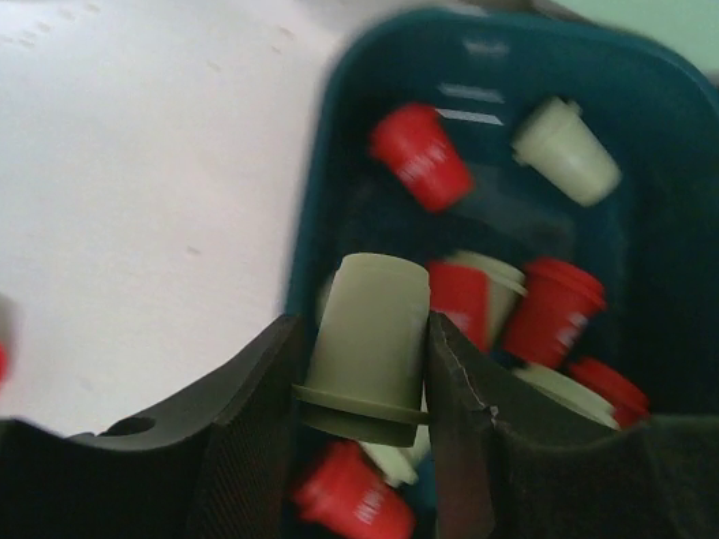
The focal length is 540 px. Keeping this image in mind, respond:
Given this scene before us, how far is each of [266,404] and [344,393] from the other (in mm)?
33

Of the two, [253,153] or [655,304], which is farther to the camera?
[253,153]

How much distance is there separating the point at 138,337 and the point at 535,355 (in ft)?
0.574

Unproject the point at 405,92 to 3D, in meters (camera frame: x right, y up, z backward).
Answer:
(0.021, 0.081, -0.242)

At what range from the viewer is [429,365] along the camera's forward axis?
125 millimetres

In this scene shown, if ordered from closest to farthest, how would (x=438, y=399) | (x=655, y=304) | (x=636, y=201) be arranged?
(x=438, y=399), (x=655, y=304), (x=636, y=201)

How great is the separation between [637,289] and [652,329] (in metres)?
0.022

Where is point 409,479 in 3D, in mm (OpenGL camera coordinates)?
(20, -83, -212)

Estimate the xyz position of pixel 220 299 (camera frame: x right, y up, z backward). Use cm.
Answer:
(-6.4, -1.4, -24.7)

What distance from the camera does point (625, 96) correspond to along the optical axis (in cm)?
22.6

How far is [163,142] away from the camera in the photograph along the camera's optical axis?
26.0 cm

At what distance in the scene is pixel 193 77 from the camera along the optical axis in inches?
10.52

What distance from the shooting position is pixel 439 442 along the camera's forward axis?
0.362ft

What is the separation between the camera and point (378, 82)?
0.745ft

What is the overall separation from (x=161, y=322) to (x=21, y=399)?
6.9 cm

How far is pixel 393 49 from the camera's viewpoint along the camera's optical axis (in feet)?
0.702

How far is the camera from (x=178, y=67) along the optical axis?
0.879 ft

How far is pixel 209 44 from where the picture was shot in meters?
0.270

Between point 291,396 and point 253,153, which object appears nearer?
point 291,396

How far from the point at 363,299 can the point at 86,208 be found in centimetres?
17.6

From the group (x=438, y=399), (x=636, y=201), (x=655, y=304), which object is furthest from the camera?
(x=636, y=201)

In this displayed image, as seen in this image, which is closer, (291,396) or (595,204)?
(291,396)

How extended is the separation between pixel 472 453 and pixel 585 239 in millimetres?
204
